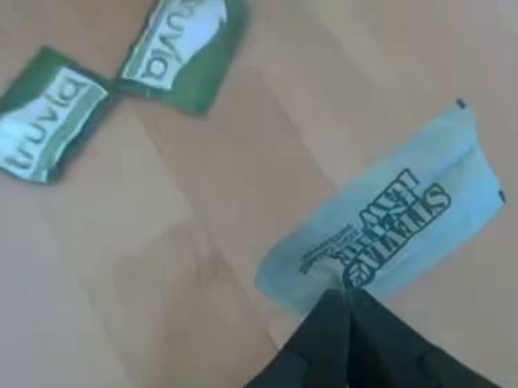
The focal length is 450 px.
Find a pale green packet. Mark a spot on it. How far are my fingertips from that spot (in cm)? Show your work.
Where the fingertips would meet: pixel (340, 324), depth ~ 10.9 cm
Pale green packet: pixel (39, 123), depth ~ 16.9 cm
Ahead = object depth - fingertip depth = 16.9 - 10.9 = 6.0 cm
Right of the fingertips ~ -10.8 cm
Down from the fingertips ~ -6.6 cm
Distance = sqrt(ahead**2 + right**2 + down**2) = sqrt(6.0**2 + (-10.8)**2 + (-6.6)**2) = 14.0 cm
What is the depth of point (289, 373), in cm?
6.7
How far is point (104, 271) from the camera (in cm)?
15.9
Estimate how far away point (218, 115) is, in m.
0.17
